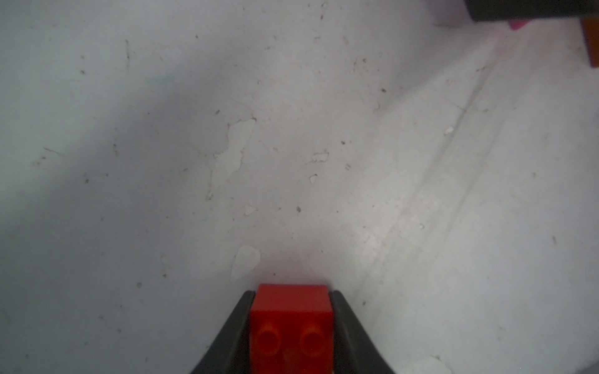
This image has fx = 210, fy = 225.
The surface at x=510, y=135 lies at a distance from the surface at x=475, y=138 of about 0.015 metres.
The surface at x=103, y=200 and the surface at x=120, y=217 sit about 0.011 metres from each other.
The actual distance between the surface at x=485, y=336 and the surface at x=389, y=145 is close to 0.091 metres.
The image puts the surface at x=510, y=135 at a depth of 0.089 metres.
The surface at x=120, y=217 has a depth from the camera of 0.099 metres.
